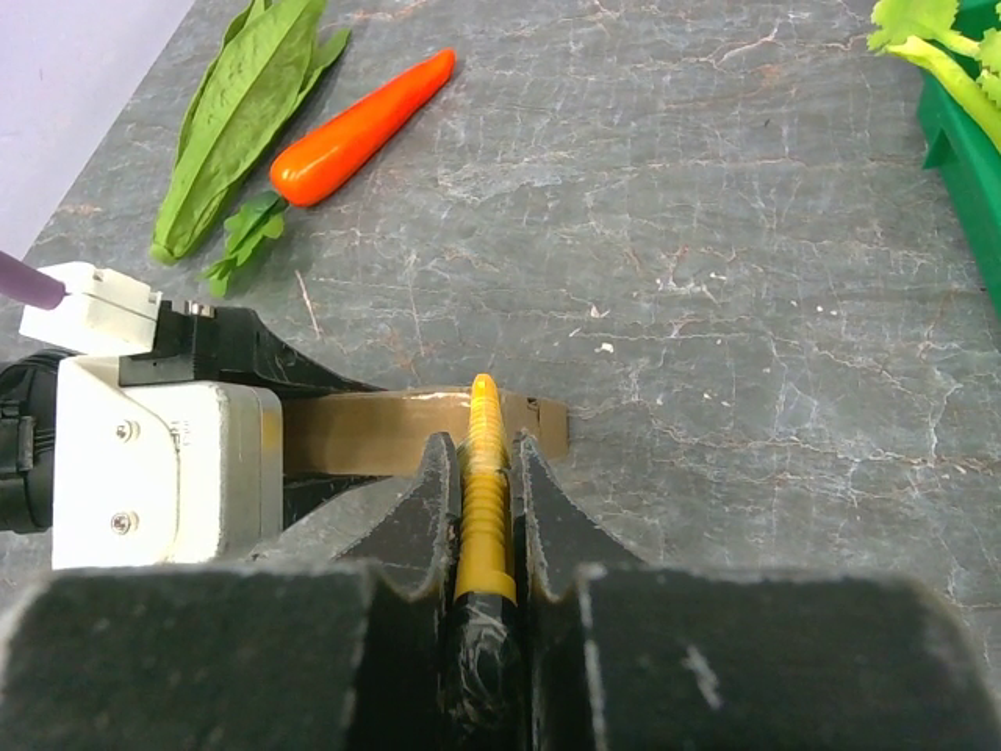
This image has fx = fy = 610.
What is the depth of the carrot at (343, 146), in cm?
48.6
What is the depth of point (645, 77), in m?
0.426
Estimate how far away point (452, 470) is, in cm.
12.1
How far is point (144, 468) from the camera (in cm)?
13.4
